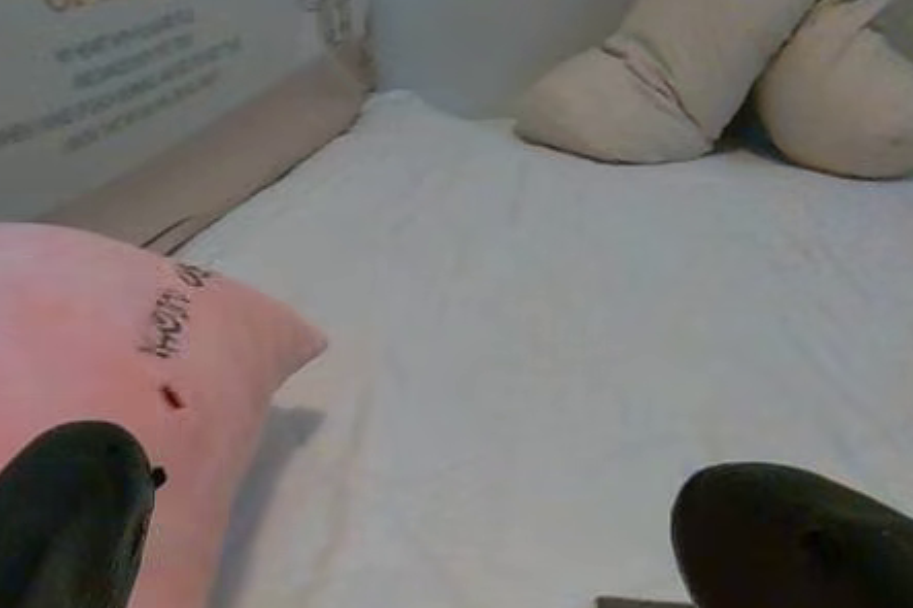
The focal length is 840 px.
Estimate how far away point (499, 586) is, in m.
0.408
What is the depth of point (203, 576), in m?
0.291
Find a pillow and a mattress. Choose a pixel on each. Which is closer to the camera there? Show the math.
Pillow: pixel (650, 95), depth ≈ 100.9 cm
Mattress: pixel (567, 332), depth ≈ 64.1 cm
Comparison: 64.1 < 100.9
Closer: mattress
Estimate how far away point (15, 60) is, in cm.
60.3
